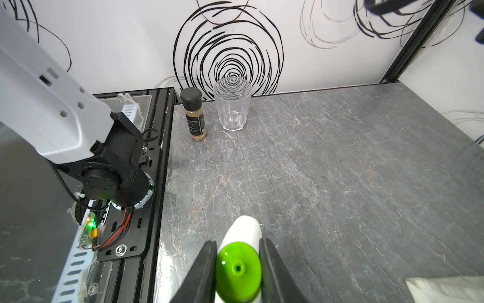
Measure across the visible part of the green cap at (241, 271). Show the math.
True size ≈ 2.1 cm
Edge pixels: (215, 273), (261, 271)
Apparent size = √((261 - 215)² + (273 - 271)²) = 46 px
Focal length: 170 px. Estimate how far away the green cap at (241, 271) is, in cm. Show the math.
Distance = focal length · true size / apparent size = 170 · 2.1 / 46 = 7.8 cm
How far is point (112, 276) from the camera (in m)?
0.244
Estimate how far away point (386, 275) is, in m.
0.246
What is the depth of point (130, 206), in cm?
28.5
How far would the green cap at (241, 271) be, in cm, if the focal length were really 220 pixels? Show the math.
Distance = focal length · true size / apparent size = 220 · 2.1 / 46 = 10.0 cm
